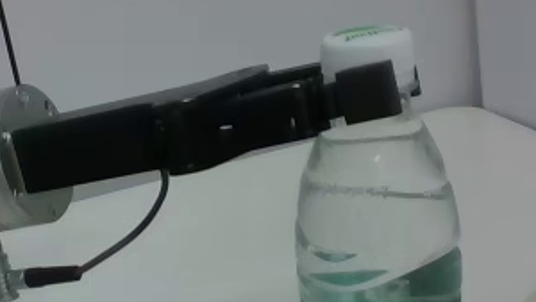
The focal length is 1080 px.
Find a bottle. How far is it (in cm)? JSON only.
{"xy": [377, 226], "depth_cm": 37.7}
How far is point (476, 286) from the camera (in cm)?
59.3
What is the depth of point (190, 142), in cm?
37.7
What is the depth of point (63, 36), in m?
0.792
